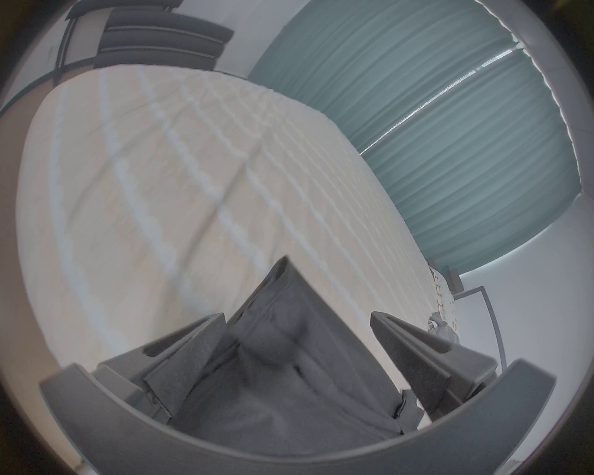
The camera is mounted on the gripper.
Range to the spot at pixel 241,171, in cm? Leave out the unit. 20.4
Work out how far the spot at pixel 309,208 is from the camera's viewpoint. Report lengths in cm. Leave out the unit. 27.8
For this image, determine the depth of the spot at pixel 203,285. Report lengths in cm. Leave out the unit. 12.6
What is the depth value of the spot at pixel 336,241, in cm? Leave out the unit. 28.7
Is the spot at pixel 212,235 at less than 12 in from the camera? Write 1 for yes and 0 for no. 1
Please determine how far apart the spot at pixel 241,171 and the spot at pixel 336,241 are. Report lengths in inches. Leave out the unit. 7.7
